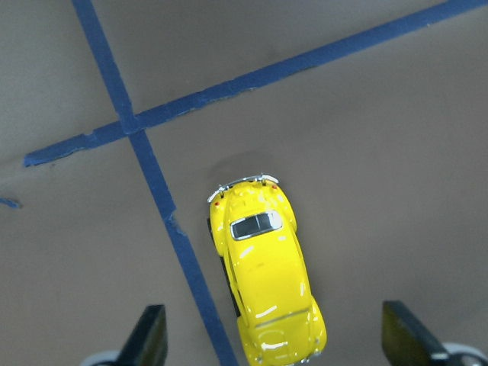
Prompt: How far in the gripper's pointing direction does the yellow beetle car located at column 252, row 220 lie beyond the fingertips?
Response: About 0.028 m.

